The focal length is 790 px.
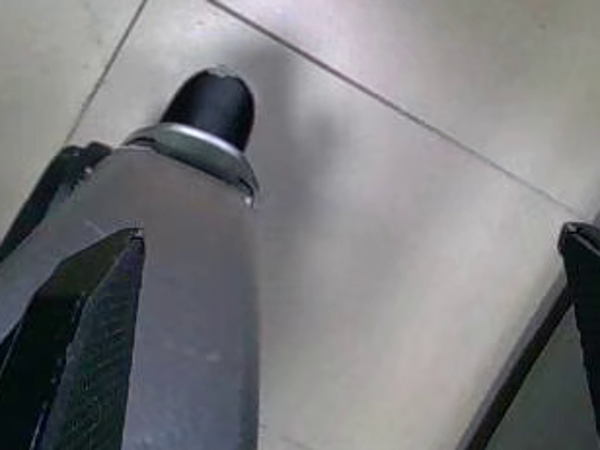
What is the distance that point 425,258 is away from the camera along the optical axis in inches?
26.02

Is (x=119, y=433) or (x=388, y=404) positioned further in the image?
(x=388, y=404)

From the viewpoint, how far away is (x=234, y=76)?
61.2cm

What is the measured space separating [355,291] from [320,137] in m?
0.131

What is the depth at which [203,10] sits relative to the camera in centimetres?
60.6

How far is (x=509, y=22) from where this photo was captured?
625mm

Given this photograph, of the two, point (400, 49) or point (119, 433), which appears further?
point (400, 49)

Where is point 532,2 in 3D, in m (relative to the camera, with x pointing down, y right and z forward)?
(-0.178, 0.186, 0.623)

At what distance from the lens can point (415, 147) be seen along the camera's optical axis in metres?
0.641

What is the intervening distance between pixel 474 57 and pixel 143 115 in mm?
270

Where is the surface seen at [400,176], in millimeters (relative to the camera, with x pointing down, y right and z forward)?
(-40, 81, 645)

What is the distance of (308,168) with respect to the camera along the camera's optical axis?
0.639 meters

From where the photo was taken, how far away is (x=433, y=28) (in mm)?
622

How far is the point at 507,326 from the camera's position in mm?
678

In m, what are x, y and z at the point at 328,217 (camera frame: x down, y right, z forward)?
(-0.007, 0.022, 0.648)

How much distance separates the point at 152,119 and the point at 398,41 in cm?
20.6

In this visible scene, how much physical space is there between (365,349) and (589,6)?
13.14 inches

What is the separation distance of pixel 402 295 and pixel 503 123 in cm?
16.3

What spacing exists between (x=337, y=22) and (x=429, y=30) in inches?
2.90

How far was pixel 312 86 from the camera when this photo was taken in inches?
24.61

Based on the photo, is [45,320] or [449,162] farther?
[449,162]
